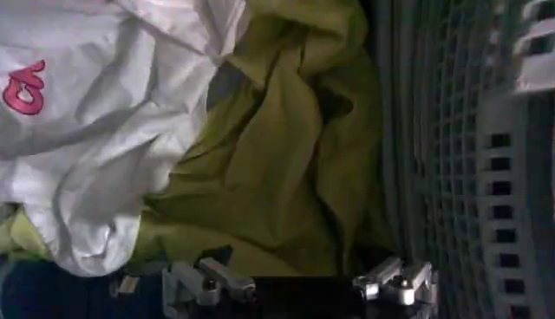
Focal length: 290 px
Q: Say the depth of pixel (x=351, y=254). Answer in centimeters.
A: 26.7 centimeters
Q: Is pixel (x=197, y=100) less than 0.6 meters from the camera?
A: yes
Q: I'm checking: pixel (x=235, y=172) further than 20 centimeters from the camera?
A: yes
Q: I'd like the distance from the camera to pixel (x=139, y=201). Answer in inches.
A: 12.4 inches
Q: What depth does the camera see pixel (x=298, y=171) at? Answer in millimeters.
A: 272 millimeters
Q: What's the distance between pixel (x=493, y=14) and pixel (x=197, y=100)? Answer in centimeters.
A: 25.6 centimeters
